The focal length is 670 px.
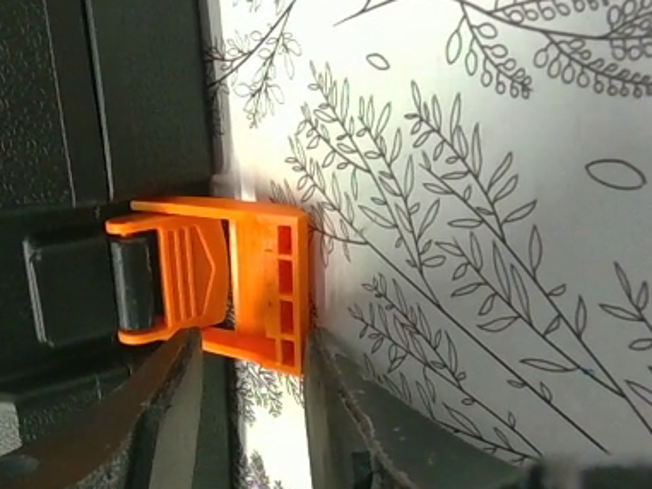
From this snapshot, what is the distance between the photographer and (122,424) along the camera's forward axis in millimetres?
86

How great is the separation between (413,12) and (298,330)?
0.071 meters

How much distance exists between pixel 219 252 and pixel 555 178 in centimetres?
8.2

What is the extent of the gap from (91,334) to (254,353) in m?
0.039

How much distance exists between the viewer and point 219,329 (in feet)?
0.546

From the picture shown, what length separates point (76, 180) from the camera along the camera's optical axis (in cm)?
14.2

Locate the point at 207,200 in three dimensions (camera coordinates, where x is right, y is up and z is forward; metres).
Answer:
(-0.028, 0.010, 0.159)

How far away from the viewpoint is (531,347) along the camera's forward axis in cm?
10.8

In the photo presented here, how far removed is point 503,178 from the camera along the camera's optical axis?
0.106 meters

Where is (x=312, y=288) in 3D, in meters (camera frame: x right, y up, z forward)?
(-0.003, -0.010, 0.151)

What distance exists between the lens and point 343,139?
0.133 m

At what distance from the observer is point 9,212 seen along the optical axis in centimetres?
13.5

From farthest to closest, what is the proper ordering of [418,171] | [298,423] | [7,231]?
[298,423] > [7,231] > [418,171]

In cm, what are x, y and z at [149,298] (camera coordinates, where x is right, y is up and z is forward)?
(-4.2, -1.3, 15.5)

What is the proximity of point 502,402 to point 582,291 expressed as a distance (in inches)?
1.02

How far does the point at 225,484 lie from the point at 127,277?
3.04 inches

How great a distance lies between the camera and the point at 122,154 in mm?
148

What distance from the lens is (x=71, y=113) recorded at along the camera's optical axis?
14.0cm

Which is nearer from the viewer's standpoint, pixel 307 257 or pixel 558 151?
pixel 558 151

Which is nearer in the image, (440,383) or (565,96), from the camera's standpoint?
(565,96)

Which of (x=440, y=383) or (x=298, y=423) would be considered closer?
(x=440, y=383)

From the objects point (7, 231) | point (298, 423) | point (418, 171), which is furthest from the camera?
point (298, 423)

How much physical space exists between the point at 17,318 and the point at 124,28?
0.070 metres
